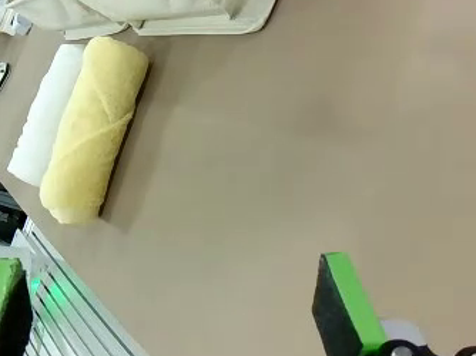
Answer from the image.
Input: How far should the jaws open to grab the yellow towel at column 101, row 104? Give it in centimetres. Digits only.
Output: 7.4
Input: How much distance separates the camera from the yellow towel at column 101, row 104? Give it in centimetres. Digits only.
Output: 59.1
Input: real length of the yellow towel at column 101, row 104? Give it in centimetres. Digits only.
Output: 22.1
